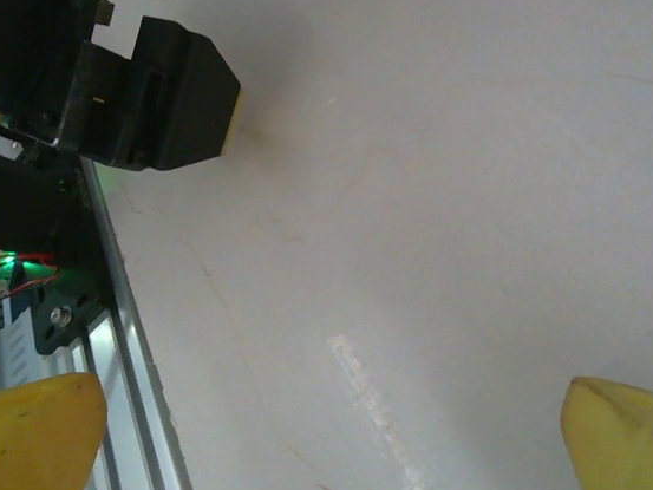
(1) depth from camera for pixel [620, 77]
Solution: 0.165 m
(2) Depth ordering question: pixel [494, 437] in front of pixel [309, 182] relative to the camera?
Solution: yes
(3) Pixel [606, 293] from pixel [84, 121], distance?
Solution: 0.198 m
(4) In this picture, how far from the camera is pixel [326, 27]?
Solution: 0.252 m
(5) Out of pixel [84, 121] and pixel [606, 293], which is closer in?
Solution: pixel [606, 293]
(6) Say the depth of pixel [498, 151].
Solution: 0.182 m
